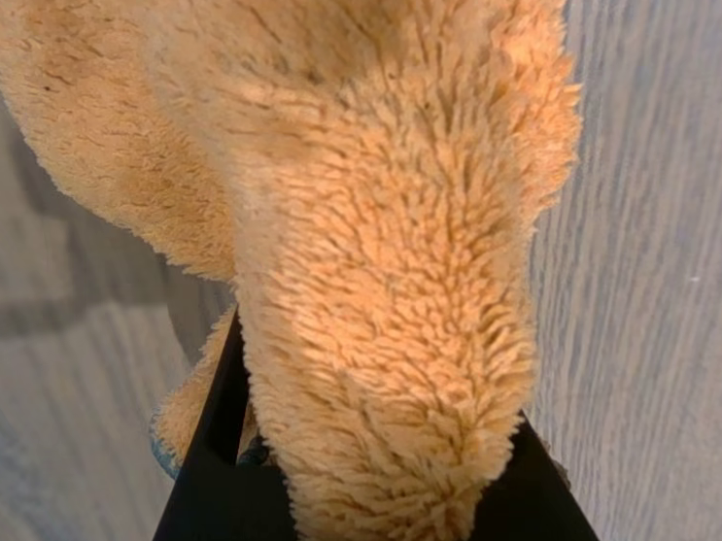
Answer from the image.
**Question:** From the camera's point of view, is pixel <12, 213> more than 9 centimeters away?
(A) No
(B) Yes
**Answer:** (B) Yes

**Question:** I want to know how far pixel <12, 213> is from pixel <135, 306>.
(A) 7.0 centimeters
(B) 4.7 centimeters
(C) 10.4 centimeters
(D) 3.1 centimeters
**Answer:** (B) 4.7 centimeters

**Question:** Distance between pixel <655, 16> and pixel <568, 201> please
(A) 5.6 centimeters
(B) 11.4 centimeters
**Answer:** (A) 5.6 centimeters

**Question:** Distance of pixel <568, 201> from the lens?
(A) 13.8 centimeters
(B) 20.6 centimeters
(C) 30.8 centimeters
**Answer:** (B) 20.6 centimeters

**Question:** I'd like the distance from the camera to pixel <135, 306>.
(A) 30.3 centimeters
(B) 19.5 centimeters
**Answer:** (B) 19.5 centimeters

